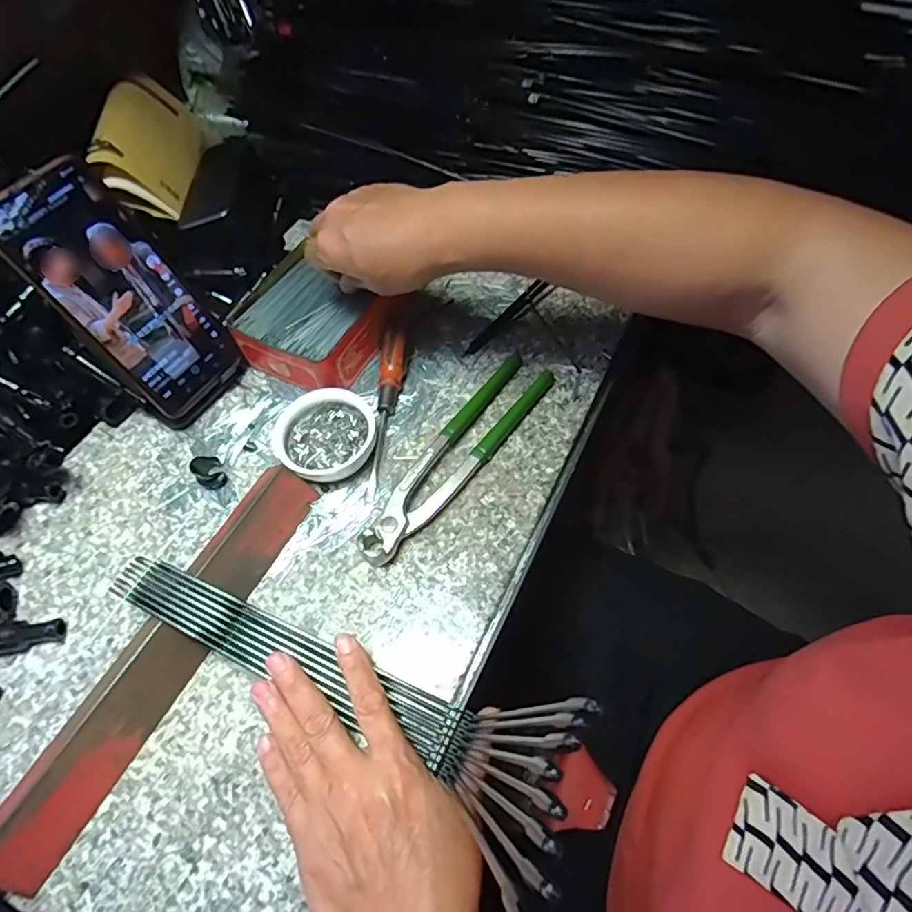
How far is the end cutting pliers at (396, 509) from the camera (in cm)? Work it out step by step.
Opposite edges: (545, 371), (375, 566)
Actual span across the line of sight ≈ 18.8 cm
Span in pixels = √((545 - 375)² + (566 - 371)²) = 259 px
Focal length ≈ 550 px
Distance = focal length × actual span / span in pixels = 550 × 18.8 / 259 = 39.9 cm
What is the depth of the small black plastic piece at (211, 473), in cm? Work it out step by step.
Opposite edges: (190, 472), (225, 472)
Actual span across the line of sight ≈ 2.5 cm
Span in pixels = 225 - 190 = 35 px
Distance = focal length × actual span / span in pixels = 550 × 2.5 / 35 = 39.3 cm
